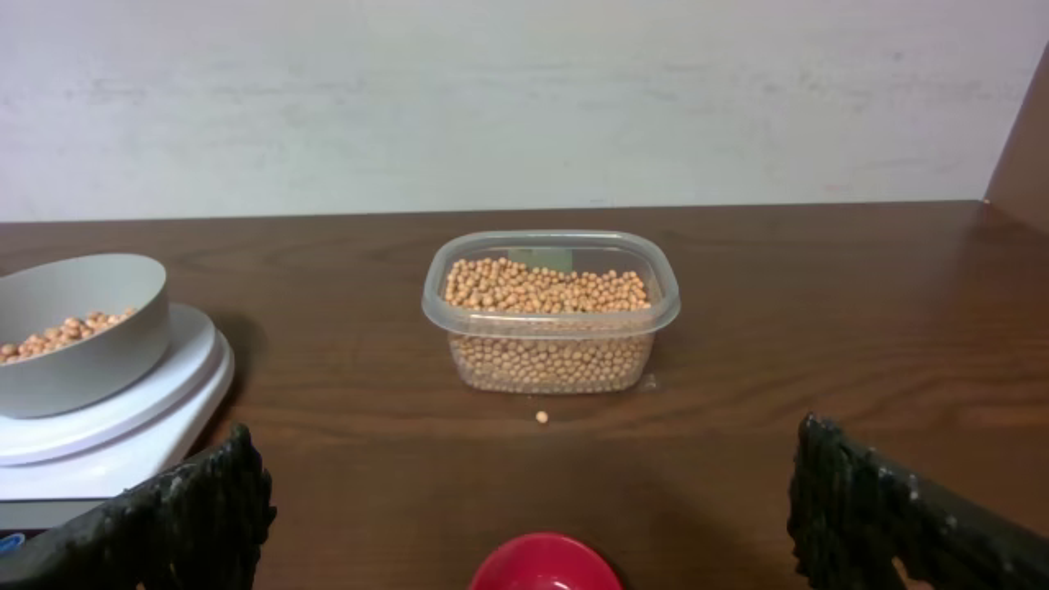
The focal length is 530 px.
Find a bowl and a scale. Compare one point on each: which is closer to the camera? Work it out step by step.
Bowl: at (544, 562), depth ≈ 22.4 cm
Scale: at (82, 453), depth ≈ 28.6 cm
Depths: 22.4 < 28.6
Closer to the camera: bowl
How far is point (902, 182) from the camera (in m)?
0.627
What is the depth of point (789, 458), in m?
0.303
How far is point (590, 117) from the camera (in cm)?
57.2
